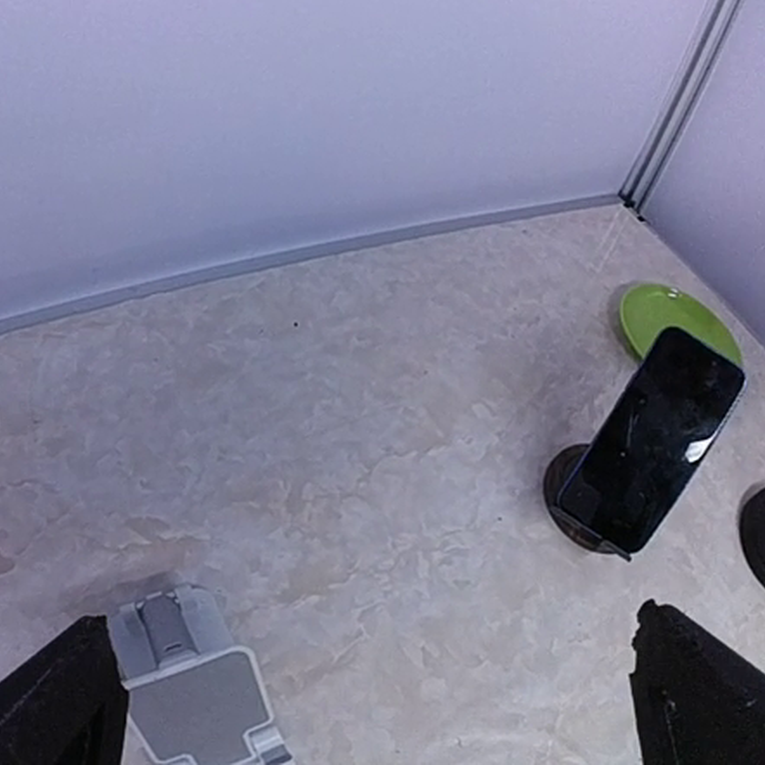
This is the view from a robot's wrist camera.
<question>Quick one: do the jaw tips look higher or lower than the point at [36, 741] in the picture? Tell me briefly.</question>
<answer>The jaw tips are higher in the picture.</answer>
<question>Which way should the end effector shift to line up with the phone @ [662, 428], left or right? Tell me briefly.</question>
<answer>The phone @ [662, 428]? right.</answer>
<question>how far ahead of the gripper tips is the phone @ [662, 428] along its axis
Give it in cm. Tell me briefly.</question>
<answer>24.5 centimeters from the fingertips.</answer>
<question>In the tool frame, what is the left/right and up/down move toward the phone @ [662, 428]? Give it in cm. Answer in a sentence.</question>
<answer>It's 19.2 centimeters right and 12.0 centimeters down in the gripper's frame.</answer>
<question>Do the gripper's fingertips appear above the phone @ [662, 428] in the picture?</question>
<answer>No.</answer>
